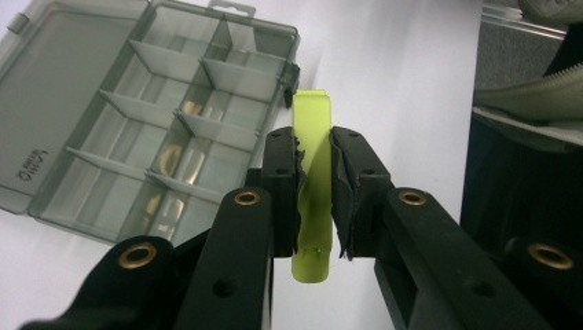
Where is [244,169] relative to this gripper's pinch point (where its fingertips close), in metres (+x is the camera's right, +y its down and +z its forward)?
(-0.048, -0.002, 0.127)

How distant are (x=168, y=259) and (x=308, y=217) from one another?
0.169 ft

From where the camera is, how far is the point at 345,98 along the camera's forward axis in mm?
263

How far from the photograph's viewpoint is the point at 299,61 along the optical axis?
27.7 centimetres

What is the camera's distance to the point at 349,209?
0.275 ft

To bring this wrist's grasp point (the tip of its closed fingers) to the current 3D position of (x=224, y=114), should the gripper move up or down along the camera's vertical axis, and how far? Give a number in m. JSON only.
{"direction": "up", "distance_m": 0.050}

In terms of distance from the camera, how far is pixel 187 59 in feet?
0.775

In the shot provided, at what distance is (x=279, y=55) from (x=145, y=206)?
0.172 m

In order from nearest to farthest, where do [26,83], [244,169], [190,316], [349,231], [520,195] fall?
[190,316], [349,231], [244,169], [26,83], [520,195]

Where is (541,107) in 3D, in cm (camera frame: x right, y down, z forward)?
(23.5, -5.3, 27.6)

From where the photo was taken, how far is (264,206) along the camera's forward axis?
0.072 metres

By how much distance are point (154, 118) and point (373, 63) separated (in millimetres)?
198

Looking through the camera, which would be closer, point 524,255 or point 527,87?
point 524,255

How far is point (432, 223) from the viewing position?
0.221ft

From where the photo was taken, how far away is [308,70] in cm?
27.3

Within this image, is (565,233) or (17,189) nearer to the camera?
(17,189)

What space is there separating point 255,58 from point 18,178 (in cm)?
21.2

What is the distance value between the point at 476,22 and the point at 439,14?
0.120 feet

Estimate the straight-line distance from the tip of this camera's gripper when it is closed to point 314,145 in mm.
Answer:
24

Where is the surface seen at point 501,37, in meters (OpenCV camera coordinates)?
(0.774, -0.465, 1.082)

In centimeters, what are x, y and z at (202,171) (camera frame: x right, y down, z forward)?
(-7.0, 0.6, 24.0)

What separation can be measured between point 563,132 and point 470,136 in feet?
0.282

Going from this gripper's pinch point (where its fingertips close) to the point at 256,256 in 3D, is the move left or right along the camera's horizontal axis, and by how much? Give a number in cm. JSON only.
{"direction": "left", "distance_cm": 1.7}

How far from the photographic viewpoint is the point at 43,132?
9.75 inches

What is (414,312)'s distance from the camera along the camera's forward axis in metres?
0.062

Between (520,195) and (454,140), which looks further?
(520,195)

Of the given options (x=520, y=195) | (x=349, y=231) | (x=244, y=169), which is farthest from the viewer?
(x=520, y=195)
